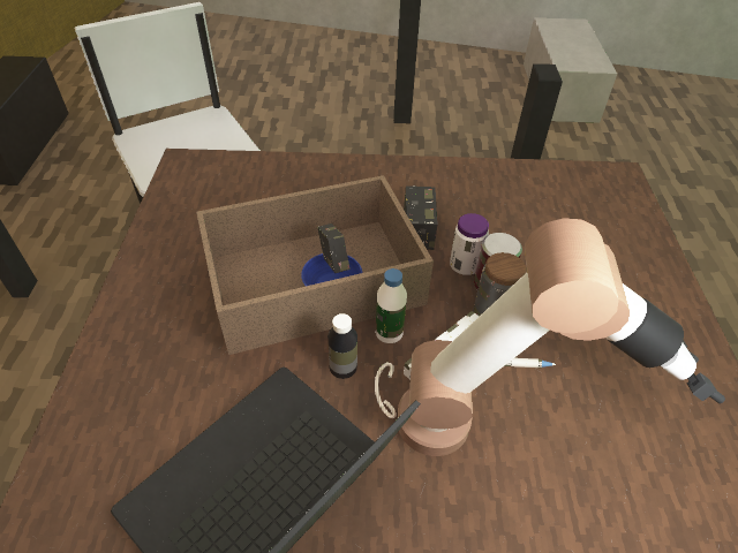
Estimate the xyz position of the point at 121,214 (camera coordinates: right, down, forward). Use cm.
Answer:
(-107.9, -26.9, 248.1)

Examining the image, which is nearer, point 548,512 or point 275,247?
point 548,512

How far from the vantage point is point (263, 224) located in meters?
1.15

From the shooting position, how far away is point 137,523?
796mm

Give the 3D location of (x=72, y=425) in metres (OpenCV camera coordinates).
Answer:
(-0.474, 0.239, 0.909)

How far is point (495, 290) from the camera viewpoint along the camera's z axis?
3.201ft

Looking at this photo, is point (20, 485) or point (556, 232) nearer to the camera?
point (556, 232)

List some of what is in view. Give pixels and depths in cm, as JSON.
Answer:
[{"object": "bottle", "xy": [343, 347], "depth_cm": 91.2}, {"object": "laptop", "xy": [253, 475], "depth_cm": 84.6}, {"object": "jar", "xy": [468, 243], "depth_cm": 108.0}, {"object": "box", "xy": [333, 248], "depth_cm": 103.0}]

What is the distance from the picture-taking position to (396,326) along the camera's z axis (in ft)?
3.27

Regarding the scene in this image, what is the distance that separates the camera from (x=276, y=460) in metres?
0.86

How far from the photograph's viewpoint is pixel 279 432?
89.4 cm

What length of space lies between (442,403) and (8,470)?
1538mm

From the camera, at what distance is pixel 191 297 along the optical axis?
3.594 feet

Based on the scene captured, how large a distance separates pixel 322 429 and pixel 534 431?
1.119ft

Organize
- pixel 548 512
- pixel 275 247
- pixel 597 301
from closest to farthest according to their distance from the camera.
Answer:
pixel 597 301
pixel 548 512
pixel 275 247

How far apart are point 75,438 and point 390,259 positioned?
0.65m

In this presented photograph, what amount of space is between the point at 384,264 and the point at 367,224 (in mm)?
125

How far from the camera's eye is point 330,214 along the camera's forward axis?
118.8cm
